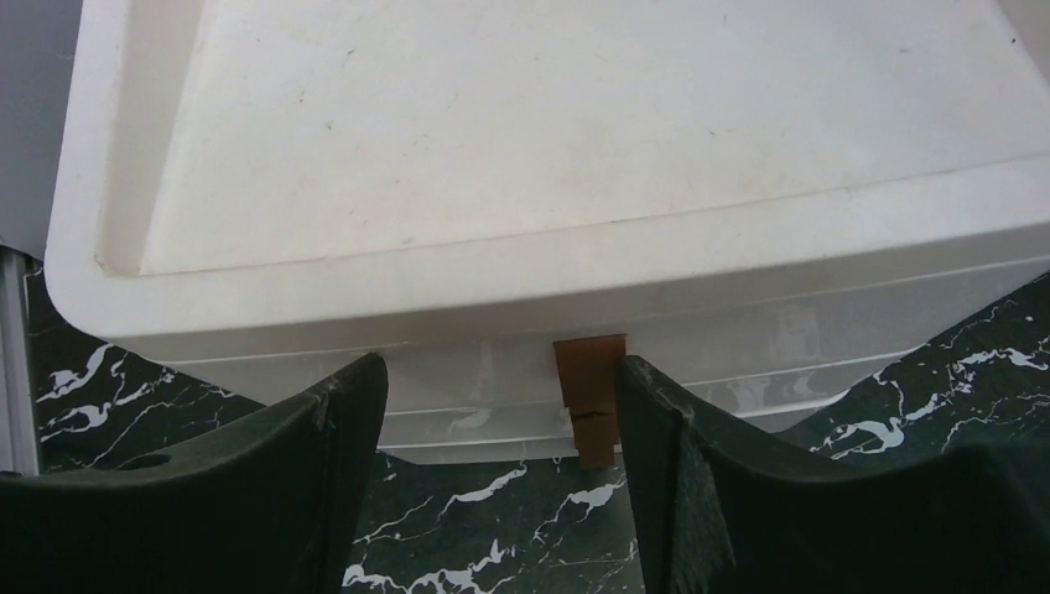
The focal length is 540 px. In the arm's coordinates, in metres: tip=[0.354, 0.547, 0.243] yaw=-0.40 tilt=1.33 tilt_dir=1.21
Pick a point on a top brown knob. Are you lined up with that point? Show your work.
Top brown knob: at (591, 396)
Going straight down, the gripper lands at: (497, 365)
Error right in the picture: about 0.026 m
Error up in the picture: about -0.004 m
Picture right, in the arm's axes = (cos(yaw), sin(yaw)) = (cos(-0.40), sin(-0.40)) = (0.921, -0.389)
Picture up, in the arm's axes = (-sin(yaw), cos(yaw)) = (0.389, 0.921)
Move = error right * picture right + error up * picture up = 0.026 * (0.921, -0.389) + (-0.004) * (0.389, 0.921) = (0.022, -0.014) m
New position = tip + move = (0.354, 0.547) + (0.022, -0.014) = (0.376, 0.533) m
Length of the move = sqrt(0.022^2 + (-0.014)^2) = 0.026 m
Lined up (within 0.02 m)? 0.026 >= 0.02, so no
